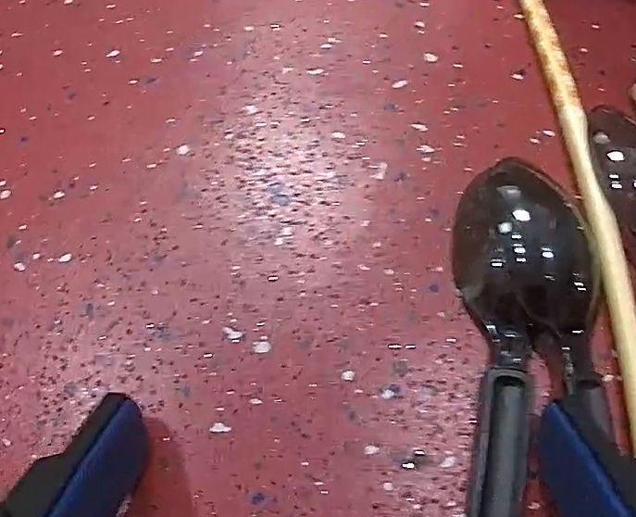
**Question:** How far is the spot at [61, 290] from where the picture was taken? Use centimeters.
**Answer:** 13.8 centimeters

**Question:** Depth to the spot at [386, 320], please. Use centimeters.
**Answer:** 13.1 centimeters

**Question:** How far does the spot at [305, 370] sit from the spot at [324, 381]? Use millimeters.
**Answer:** 5 millimeters

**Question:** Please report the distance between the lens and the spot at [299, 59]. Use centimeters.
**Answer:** 17.7 centimeters

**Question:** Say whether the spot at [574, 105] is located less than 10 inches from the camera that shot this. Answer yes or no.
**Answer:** yes

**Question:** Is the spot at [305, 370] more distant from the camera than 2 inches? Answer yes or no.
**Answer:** yes

